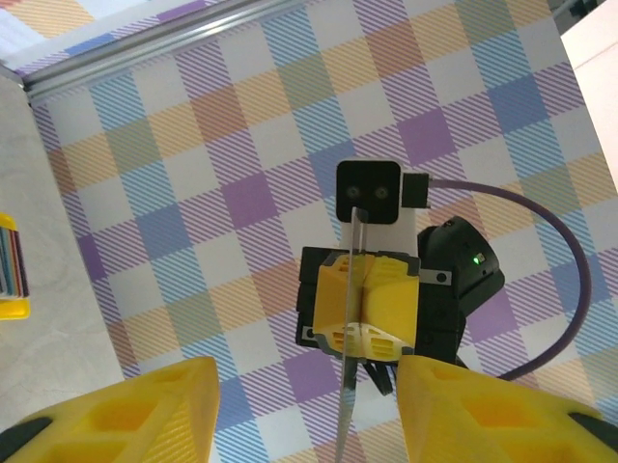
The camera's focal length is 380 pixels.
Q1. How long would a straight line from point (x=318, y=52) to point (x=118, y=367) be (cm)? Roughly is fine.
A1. 67 cm

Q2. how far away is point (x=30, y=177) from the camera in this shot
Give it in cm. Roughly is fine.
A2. 59 cm

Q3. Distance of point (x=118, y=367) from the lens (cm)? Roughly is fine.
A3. 64 cm

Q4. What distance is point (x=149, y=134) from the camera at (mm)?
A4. 724 mm

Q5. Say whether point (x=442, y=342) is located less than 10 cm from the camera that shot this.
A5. Nope

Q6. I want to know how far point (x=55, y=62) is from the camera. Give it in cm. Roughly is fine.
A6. 69 cm

